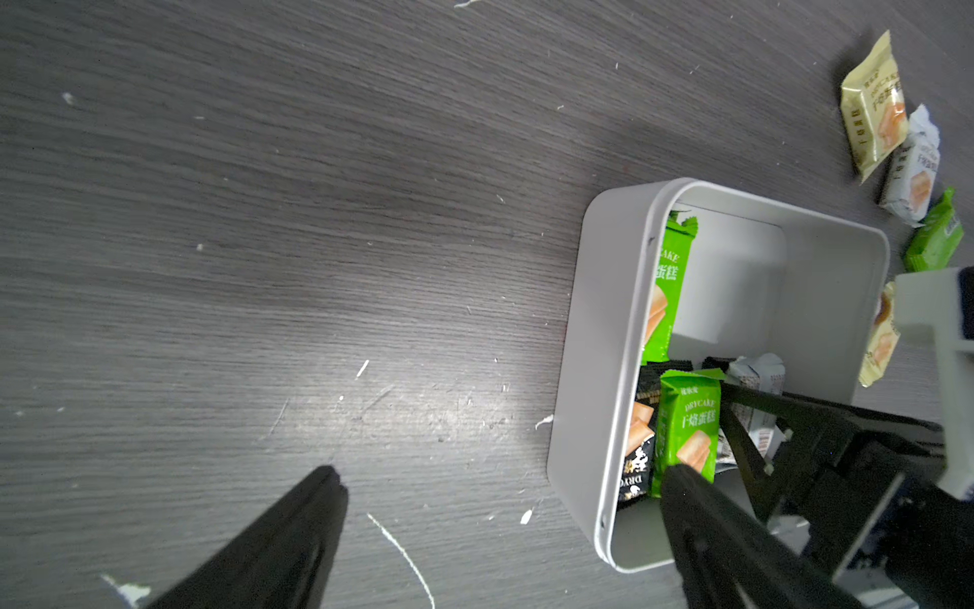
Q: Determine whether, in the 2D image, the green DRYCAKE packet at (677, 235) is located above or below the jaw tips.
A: above
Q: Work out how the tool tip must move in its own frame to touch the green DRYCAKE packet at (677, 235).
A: right 9.9 cm, up 3.4 cm, forward 11.1 cm
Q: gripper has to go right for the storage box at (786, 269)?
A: yes
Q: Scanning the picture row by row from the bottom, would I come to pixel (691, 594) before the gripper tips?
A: yes
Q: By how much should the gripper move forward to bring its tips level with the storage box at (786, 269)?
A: 17.6 cm
